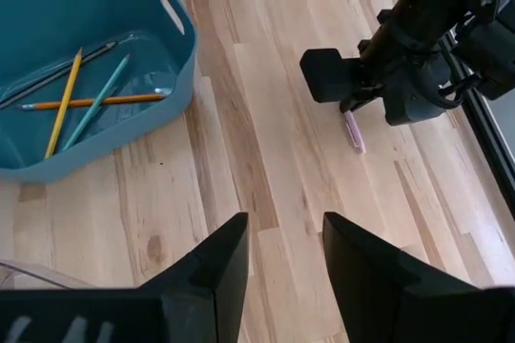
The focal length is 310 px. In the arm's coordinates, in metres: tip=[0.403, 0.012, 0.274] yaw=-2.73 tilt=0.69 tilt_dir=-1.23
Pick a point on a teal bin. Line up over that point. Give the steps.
Teal bin: pixel (18, 38)
Going straight down, the gripper lands at: (254, 263)
Error right in the picture ≈ -0.286 m
Error up in the picture ≈ 0.252 m
Picture right, in the arm's axes = (cos(yaw), sin(yaw)) = (cos(-2.73), sin(-2.73)) = (-0.916, -0.400)
Picture up, in the arm's axes = (-sin(yaw), cos(yaw)) = (0.400, -0.916)
Move = error right × picture right + error up × picture up = -0.286 × (-0.916, -0.400) + 0.252 × (0.400, -0.916) = (0.363, -0.116) m
New position = tip + move = (0.403, 0.012) + (0.363, -0.116) = (0.766, -0.104) m
Distance to move = √(0.363² + (-0.116)²) = 0.381 m
Lined up before moving (within 0.02 m)? 0.381 ≥ 0.02, so no
